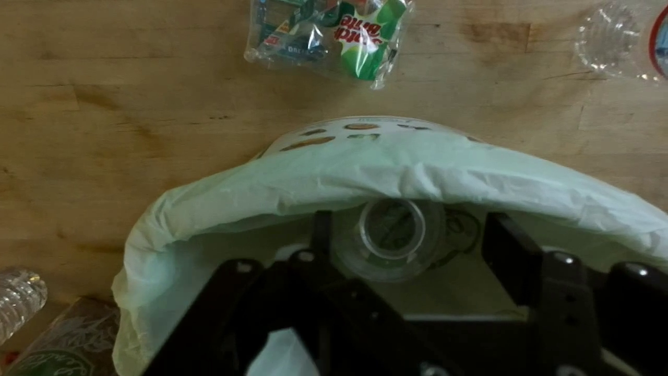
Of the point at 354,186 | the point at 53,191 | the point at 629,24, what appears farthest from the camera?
the point at 53,191

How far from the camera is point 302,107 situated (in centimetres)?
35.4

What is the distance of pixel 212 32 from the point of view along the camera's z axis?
33.0 centimetres

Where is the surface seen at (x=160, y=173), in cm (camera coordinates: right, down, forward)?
(-17.7, -1.6, 38.5)

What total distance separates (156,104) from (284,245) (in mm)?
200

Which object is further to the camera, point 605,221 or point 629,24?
point 629,24

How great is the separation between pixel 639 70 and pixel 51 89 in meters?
0.527

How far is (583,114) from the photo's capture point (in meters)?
0.350

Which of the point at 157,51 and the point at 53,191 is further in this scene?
the point at 53,191

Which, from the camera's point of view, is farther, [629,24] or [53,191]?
[53,191]

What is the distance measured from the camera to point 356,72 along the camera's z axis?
0.308 meters

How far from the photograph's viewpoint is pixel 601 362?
72mm

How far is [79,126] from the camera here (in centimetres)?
36.8

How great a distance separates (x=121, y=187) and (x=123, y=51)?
0.136 m

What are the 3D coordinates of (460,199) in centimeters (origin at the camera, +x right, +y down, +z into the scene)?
(5.1, 0.4, 15.8)

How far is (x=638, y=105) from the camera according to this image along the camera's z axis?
1.133 feet

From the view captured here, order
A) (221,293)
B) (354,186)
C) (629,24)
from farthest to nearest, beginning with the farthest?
(629,24), (354,186), (221,293)

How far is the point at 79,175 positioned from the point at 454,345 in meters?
0.421

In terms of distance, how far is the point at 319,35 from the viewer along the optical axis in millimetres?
308

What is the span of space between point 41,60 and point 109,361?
11.73 inches

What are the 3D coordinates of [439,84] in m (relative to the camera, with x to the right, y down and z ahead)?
(0.092, -0.093, 0.342)

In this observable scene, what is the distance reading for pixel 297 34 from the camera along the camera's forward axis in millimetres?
305

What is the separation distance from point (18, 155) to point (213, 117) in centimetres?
20.6
